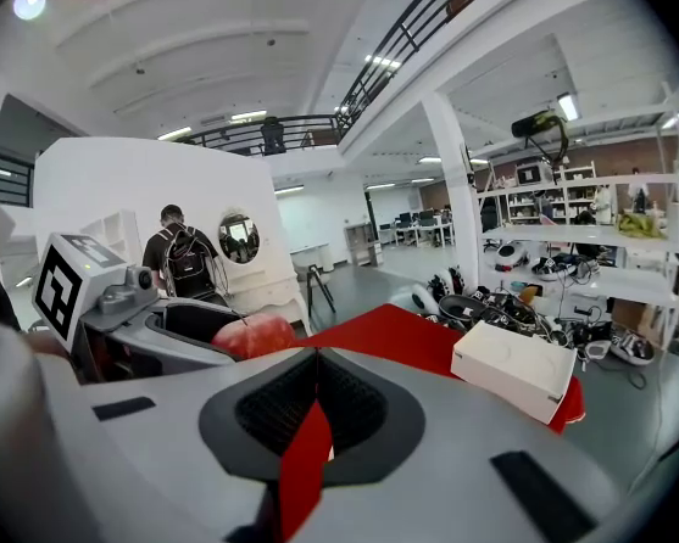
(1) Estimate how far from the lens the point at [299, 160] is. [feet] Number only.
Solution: 10.7
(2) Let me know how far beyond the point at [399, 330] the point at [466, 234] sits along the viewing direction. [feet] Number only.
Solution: 4.0
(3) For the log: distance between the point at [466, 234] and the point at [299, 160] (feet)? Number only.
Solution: 10.5
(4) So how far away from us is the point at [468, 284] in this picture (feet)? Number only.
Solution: 6.4
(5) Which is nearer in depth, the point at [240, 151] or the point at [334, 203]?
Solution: point at [240, 151]
